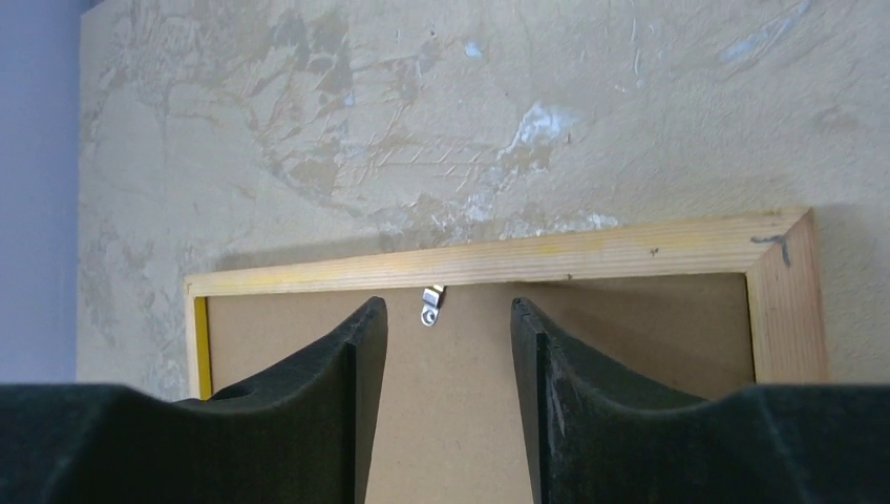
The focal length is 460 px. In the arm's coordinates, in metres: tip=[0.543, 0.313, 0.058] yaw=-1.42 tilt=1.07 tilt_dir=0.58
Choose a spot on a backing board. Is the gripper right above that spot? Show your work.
Backing board: pixel (630, 326)
Going straight down, the gripper lands at: (506, 300)
Gap right in the picture ≈ 0.047 m
Gap up in the picture ≈ -0.006 m
Picture right, in the arm's axes = (cos(yaw), sin(yaw)) = (cos(-1.42), sin(-1.42)) = (0.150, -0.989)
Picture up, in the arm's axes = (-sin(yaw), cos(yaw)) = (0.989, 0.150)
Move = gap right × picture right + gap up × picture up = 0.047 × (0.150, -0.989) + (-0.006) × (0.989, 0.150) = (0.001, -0.047) m
New position = tip + move = (0.543, 0.313) + (0.001, -0.047) = (0.544, 0.266) m
Length of the move = √(0.001² + (-0.047)²) = 0.047 m
Lined up (within 0.02 m)? 0.047 ≥ 0.02, so no
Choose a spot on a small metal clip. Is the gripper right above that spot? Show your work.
Small metal clip: pixel (429, 305)
Going straight down, the gripper lands at: (506, 300)
Gap right in the picture ≈ -0.038 m
Gap up in the picture ≈ -0.002 m
Picture right, in the arm's axes = (cos(yaw), sin(yaw)) = (cos(-1.42), sin(-1.42)) = (0.150, -0.989)
Picture up, in the arm's axes = (-sin(yaw), cos(yaw)) = (0.989, 0.150)
Move = gap right × picture right + gap up × picture up = -0.038 × (0.150, -0.989) + (-0.002) × (0.989, 0.150) = (-0.008, 0.037) m
New position = tip + move = (0.543, 0.313) + (-0.008, 0.037) = (0.535, 0.350) m
Length of the move = √((-0.008)² + 0.037²) = 0.038 m
Lined up (within 0.02 m)? 0.038 ≥ 0.02, so no
